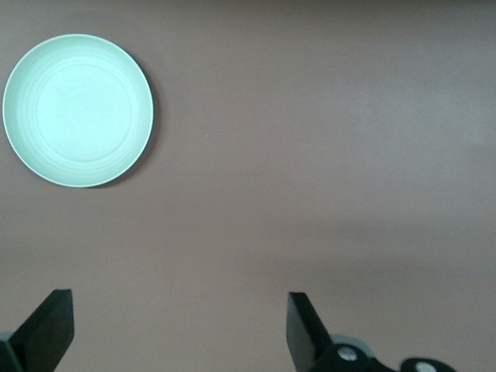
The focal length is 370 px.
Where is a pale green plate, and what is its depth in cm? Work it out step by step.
Location: (78, 99)
Opposite edges: (78, 34), (78, 186)
Span in the image = 186 - 34 = 152 px
Actual span ≈ 22.8 cm
Distance = focal length × actual span / span in the image = 370 × 22.8 / 152 = 55.5 cm
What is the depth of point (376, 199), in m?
0.567
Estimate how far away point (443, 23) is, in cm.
55.4
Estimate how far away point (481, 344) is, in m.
0.572
